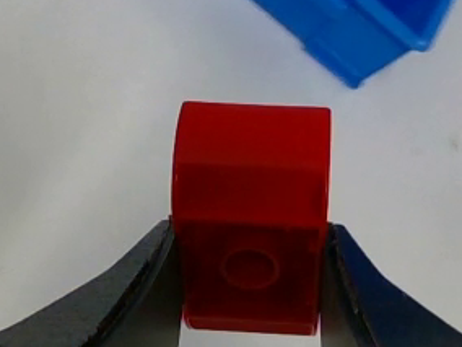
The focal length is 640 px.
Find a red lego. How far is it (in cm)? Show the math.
Pixel: (252, 163)
Opposite edges: (173, 214), (326, 222)
Size in the image = sqrt((326 - 173)^2 + (222 - 214)^2) = 153 px
True size: about 3.1 cm
Distance = focal length * true size / size in the image = 640 * 3.1 / 153 = 13.0 cm
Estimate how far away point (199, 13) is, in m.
0.450
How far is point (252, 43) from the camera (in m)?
0.465
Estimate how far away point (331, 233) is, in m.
0.135
